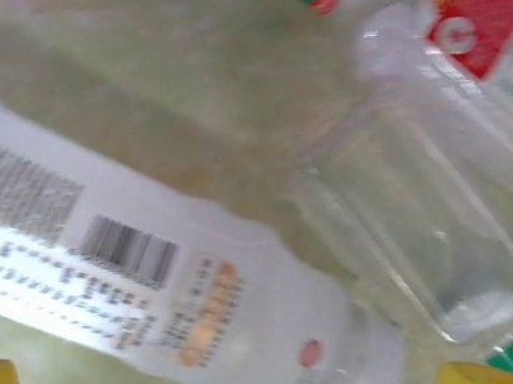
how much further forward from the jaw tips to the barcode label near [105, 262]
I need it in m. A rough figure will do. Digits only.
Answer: 0.06
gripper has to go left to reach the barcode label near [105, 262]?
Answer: Yep
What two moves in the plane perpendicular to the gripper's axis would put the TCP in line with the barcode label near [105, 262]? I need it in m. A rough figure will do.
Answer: left 0.04; down 0.02
